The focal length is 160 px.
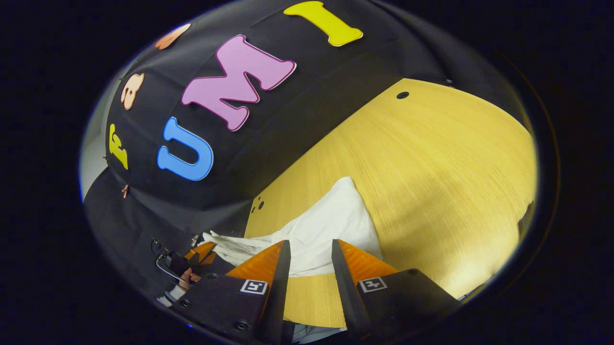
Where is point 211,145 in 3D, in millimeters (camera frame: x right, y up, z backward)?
(-448, 163, -602)

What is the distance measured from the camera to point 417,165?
0.266 m

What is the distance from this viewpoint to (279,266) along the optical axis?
93 millimetres

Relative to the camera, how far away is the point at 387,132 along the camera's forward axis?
40.1 cm

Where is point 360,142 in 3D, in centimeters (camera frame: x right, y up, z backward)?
(17.8, 13.0, -48.1)

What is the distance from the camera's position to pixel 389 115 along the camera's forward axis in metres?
0.437

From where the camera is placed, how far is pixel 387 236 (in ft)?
0.766

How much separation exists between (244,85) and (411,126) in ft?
1.962

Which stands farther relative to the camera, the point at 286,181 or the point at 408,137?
the point at 286,181

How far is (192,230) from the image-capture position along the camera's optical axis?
826 millimetres

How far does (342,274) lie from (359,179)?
0.333 metres

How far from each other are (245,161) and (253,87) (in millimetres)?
405

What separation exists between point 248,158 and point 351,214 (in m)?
0.590

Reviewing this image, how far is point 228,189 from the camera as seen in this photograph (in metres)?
0.802

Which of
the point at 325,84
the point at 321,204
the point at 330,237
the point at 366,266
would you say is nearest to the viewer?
the point at 366,266

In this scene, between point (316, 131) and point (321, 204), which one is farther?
point (316, 131)

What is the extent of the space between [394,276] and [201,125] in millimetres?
772

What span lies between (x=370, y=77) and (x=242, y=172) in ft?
2.706

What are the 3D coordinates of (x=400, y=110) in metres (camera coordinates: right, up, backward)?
(0.310, 0.249, -0.399)

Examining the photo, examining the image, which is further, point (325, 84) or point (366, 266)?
point (325, 84)

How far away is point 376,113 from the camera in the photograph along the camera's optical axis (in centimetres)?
50.3

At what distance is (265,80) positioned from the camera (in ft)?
1.523

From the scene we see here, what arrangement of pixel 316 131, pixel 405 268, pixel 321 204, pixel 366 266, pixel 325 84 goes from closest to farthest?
pixel 366 266 < pixel 405 268 < pixel 321 204 < pixel 325 84 < pixel 316 131
